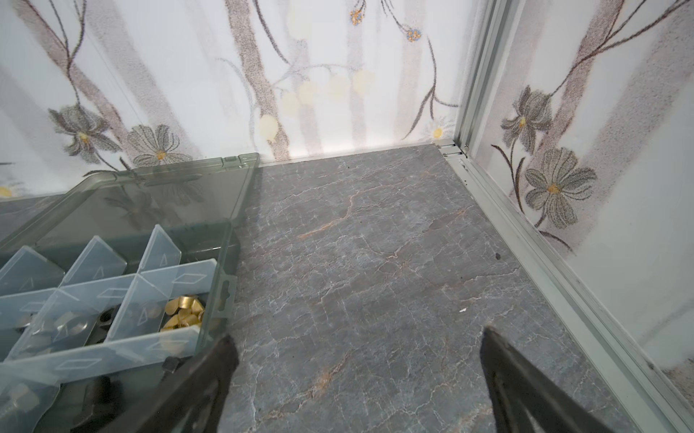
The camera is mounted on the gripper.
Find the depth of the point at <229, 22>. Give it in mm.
335 mm
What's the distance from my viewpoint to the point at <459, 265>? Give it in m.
0.305 m
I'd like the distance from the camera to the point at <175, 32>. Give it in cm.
33.3 cm
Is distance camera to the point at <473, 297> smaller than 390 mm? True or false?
true
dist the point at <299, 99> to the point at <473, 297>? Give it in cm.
37.2 cm
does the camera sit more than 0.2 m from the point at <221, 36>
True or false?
true
